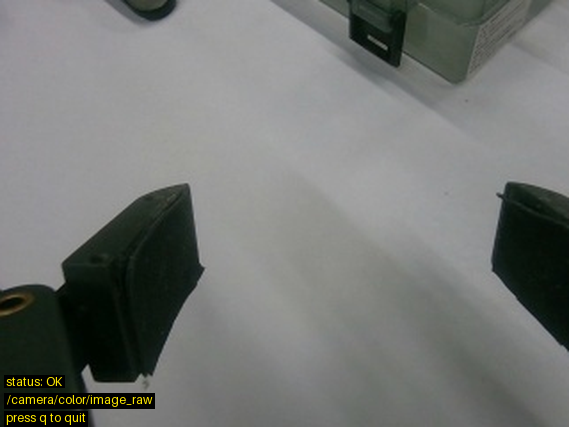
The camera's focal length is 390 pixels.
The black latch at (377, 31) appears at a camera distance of 0.152m.
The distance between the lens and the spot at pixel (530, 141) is 0.138m.
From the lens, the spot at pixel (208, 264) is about 0.148m away.
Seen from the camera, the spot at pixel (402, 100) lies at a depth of 0.159m.
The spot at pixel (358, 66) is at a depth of 0.171m.
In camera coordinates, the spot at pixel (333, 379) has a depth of 0.122m.
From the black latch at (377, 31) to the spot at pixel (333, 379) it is 0.131m.
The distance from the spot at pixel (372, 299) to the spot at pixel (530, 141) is 0.085m.
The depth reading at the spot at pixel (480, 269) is 0.125m.
